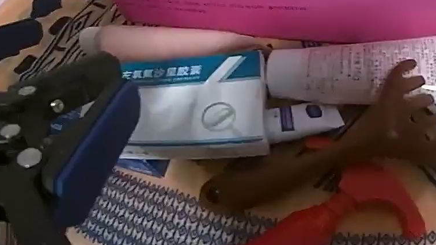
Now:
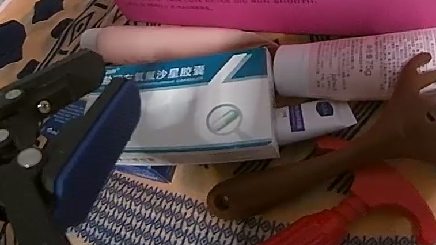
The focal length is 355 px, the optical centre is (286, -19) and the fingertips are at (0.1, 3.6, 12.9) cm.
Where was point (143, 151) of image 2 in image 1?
[138, 144]
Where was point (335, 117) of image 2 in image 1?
[324, 119]
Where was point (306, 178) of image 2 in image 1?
[295, 175]
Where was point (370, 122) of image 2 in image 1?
[357, 124]
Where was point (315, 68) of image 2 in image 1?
[306, 72]
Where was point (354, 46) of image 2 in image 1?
[343, 52]
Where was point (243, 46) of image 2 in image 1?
[238, 49]
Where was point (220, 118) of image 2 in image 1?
[215, 116]
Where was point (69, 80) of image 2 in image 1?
[83, 81]
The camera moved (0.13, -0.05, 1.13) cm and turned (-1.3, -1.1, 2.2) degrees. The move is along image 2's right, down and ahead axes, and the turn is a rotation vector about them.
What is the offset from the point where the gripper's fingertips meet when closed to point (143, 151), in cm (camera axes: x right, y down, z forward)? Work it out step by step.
In image 1: (138, 144)
Lens distortion: large, but it mostly cancels out here
Corrected for the turn = (138, 144) rotated by (1.3, 1.1, -2.2) degrees = (153, 138)
Shift in y = 138 - 151 = -13 px
Pixels from centre = 138 - (-19) = 157 px
Depth = (focal length × move down - pixels from centre × move ahead) / shift = (355 × (-0.05) - 157 × 1.13) / (-13) = (-17.75 - 177.41) / (-13) = -195.16 / (-13) = 15.0 cm
Right of the camera ≈ -7.1 cm
Down from the camera ≈ 8.4 cm
Offset = (right, down, depth) - fingertips = (-7.1, 8.4, 15.0) - (0.1, 3.6, 12.9) = (-7.2, 4.8, 2.1) cm
If I closed now, would that point be between the fingertips? no
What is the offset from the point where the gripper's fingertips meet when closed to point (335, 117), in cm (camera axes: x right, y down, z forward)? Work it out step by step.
In image 1: (324, 119)
Lens distortion: too large to triangulate
Depth ≈ 18.2 cm
Right of the camera ≈ 2.7 cm
Down from the camera ≈ 7.4 cm
Offset = (right, down, depth) - fingertips = (2.7, 7.4, 18.2) - (0.1, 3.6, 12.9) = (2.6, 3.8, 5.3) cm
If I closed now, would that point be between the fingertips? no
